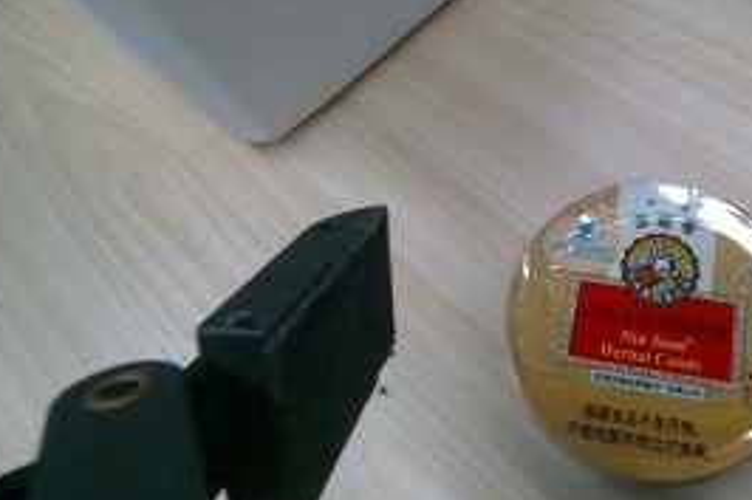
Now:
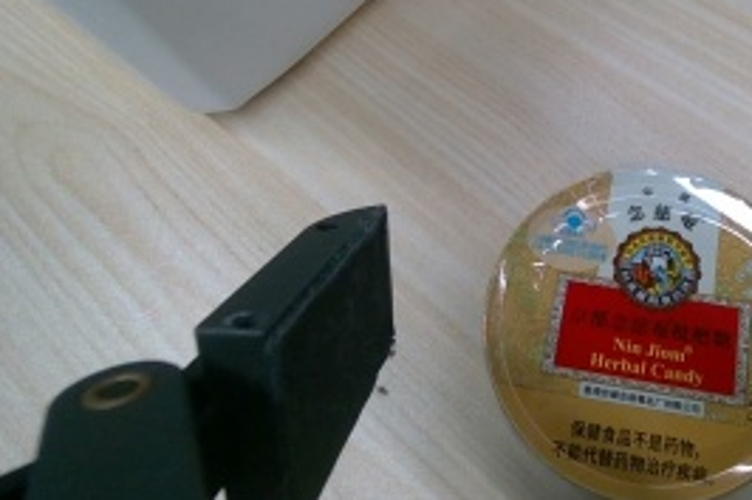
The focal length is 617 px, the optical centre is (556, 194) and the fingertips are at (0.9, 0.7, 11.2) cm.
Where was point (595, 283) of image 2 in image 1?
[604, 283]
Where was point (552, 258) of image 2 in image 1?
[566, 261]
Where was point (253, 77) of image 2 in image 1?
[293, 110]
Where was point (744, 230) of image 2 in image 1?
[740, 235]
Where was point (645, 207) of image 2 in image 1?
[650, 216]
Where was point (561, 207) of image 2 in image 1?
[573, 217]
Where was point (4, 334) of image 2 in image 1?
[83, 336]
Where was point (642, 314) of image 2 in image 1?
[646, 309]
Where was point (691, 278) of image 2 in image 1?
[691, 277]
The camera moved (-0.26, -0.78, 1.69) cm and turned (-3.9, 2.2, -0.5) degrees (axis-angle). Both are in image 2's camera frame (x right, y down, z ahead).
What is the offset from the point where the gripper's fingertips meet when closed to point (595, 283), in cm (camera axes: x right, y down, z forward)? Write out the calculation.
Match in image 1: (604, 283)
Lens distortion: small
Corrected for the turn = (604, 283) rotated by (3.9, -2.2, 0.5) degrees = (579, 241)
Disparity in y = 241 − 283 = -42 px
Pixels from centre = 241 − 194 = 47 px
Depth = (focal length × move down − pixels from centre × move ahead) / disparity = (617 × (-0.78) − 47 × 1.69) / (-42) = (-481.26 − 79.43) / (-42) = -560.69 / (-42) = 13.3 cm
Right of the camera = (x − centre x) × depth / focal length = (595 − 556) × 13.3 / 617 = 0.8 cm
Down from the camera = (y − centre y) × depth / focal length = (283 − 194) × 13.3 / 617 = 1.9 cm
From the fingertips = (right, down, depth) − fingertips = (0.8, 1.9, 13.3) − (0.9, 0.7, 11.2) = (-0.1, 1.2, 2.1) cm
Between the fingers? no
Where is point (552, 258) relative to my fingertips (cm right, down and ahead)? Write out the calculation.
Match in image 1: (566, 261)
Lens distortion: small
Corrected for the turn = (566, 261) rotated by (3.9, -2.2, 0.5) degrees = (542, 219)
Disparity in y = 219 − 258 = -39 px
Pixels from centre = 219 − 194 = 25 px
Depth = (focal length × move down − pixels from centre × move ahead) / disparity = (617 × (-0.78) − 25 × 1.69) / (-39) = (-481.26 − 42.25) / (-39) = -523.51 / (-39) = 13.4 cm
Right of the camera = (x − centre x) × depth / focal length = (552 − 556) × 13.4 / 617 = -0.1 cm
Down from the camera = (y − centre y) × depth / focal length = (258 − 194) × 13.4 / 617 = 1.4 cm
From the fingertips = (right, down, depth) − fingertips = (-0.1, 1.4, 13.4) − (0.9, 0.7, 11.2) = (-1.0, 0.7, 2.2) cm
Between the fingers? no
